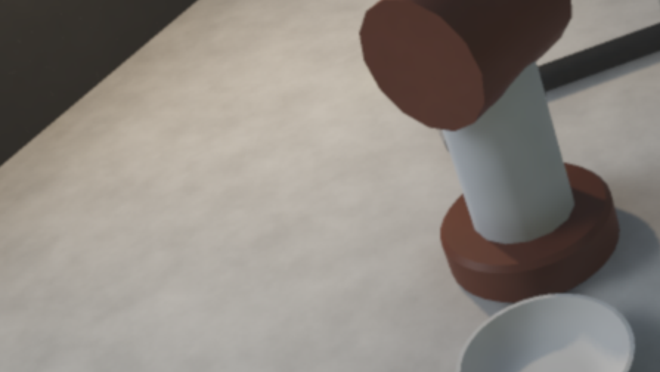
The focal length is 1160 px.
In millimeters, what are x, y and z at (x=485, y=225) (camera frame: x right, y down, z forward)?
(109, 28, 814)

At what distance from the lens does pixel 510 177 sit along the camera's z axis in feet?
2.55

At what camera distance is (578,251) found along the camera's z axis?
2.578 feet

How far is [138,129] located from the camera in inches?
48.92

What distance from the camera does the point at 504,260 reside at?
797 mm

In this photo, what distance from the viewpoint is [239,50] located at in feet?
4.35

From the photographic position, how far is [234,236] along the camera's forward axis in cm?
100.6

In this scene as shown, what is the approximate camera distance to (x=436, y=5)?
27.39 inches

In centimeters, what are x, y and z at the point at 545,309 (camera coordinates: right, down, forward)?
(14.3, 8.2, 76.4)

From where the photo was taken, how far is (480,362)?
752 millimetres

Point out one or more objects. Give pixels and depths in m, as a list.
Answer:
- bowl [545, 362]: 0.748 m
